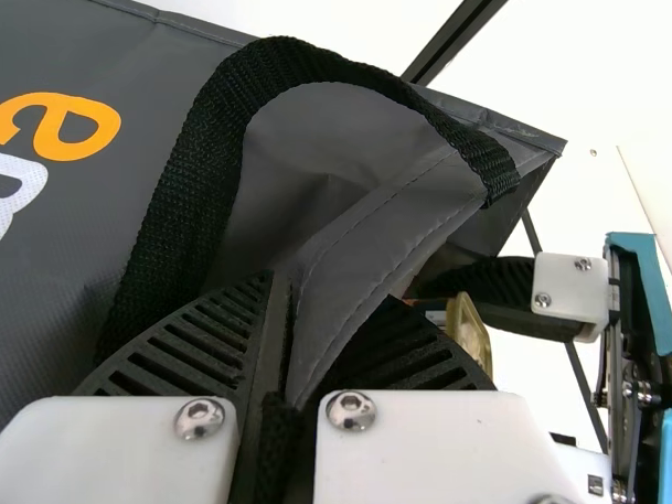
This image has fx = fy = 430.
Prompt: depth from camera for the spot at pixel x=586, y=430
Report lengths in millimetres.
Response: 475

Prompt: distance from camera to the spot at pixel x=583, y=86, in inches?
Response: 20.9

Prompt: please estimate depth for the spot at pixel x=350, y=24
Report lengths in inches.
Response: 14.4

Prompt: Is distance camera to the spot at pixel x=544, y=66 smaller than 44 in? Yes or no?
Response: yes

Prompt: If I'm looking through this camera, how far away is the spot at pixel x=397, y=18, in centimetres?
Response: 36.8

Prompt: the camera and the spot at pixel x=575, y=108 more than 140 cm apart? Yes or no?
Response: no

